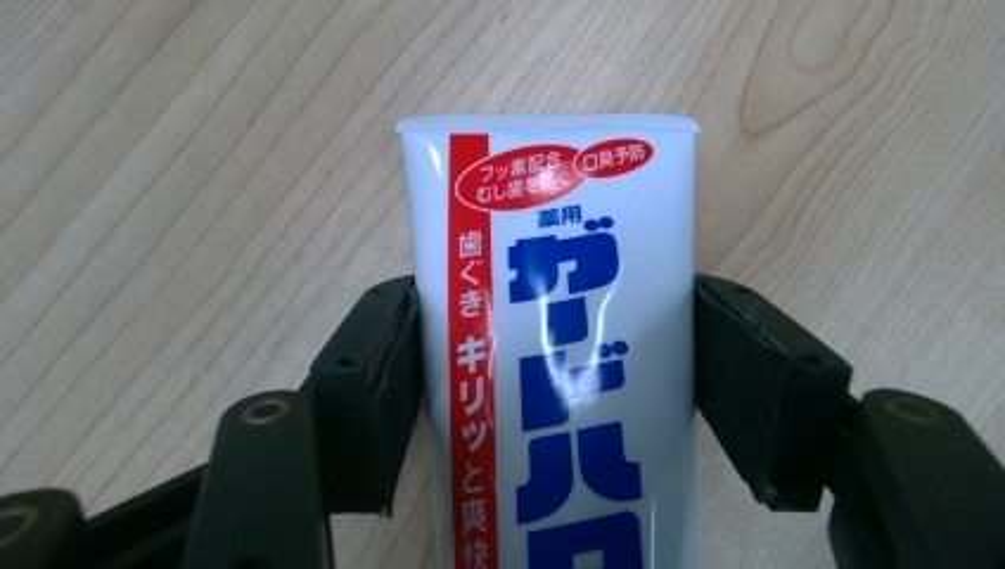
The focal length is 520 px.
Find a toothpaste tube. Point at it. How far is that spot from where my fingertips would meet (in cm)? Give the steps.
Where the fingertips would meet: at (546, 318), depth ≈ 11.4 cm
Toothpaste tube: at (553, 195), depth ≈ 9.6 cm
Forward = object depth − fingertip depth = 9.6 − 11.4 = -1.8 cm
Right of the fingertips ≈ 0.0 cm
Down from the fingertips ≈ -2.4 cm
Distance = √(forward² + right² + down²) = √((-1.8)² + 0.0² + (-2.4)²) = 3.0 cm
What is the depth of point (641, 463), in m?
0.084
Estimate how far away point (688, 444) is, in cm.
8.0
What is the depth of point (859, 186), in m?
0.111
